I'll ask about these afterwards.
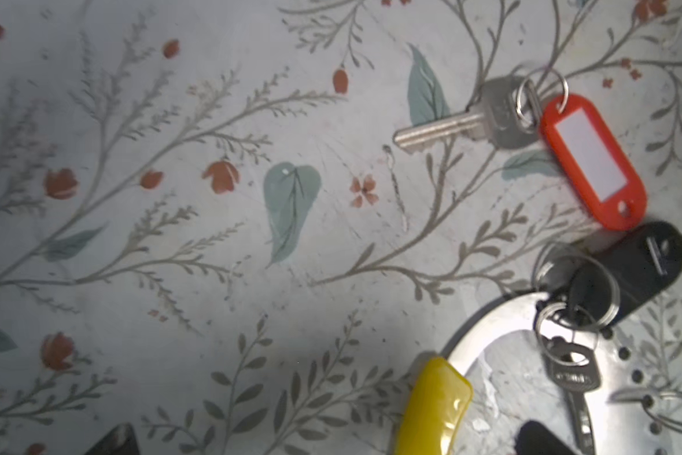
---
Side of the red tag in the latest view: right.
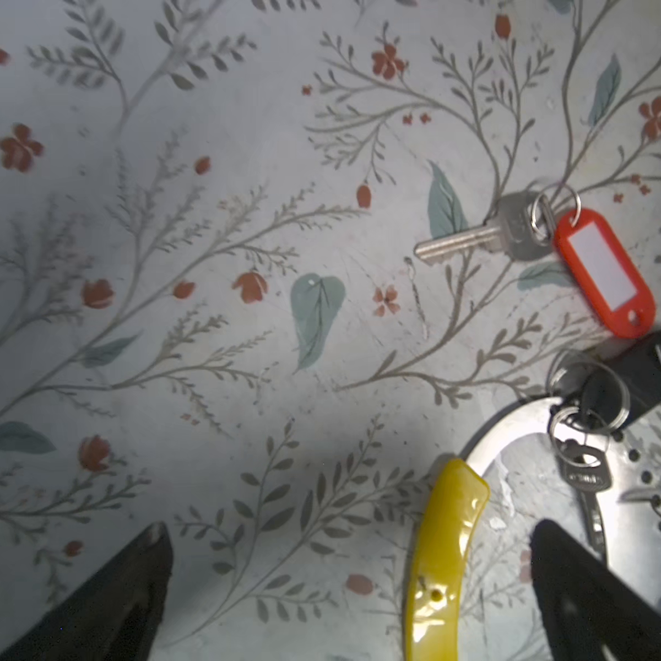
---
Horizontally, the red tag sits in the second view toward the right.
